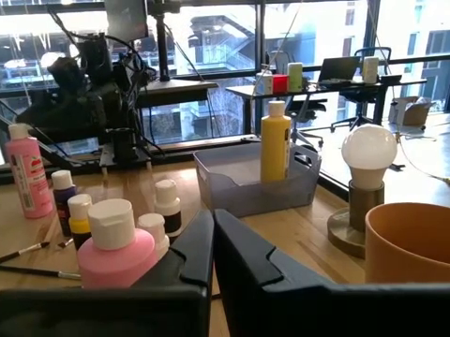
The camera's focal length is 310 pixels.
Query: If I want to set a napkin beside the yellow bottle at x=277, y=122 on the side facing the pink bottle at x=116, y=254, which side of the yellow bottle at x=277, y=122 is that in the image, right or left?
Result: left
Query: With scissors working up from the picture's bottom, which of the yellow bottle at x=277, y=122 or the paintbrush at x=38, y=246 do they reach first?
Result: the paintbrush
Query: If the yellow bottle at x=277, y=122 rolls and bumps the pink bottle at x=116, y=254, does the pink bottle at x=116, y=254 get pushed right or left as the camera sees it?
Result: left
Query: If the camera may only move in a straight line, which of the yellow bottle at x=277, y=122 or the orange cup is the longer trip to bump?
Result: the yellow bottle
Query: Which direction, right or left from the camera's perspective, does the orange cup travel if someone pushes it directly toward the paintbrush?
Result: left
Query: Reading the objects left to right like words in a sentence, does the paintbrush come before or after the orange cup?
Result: before
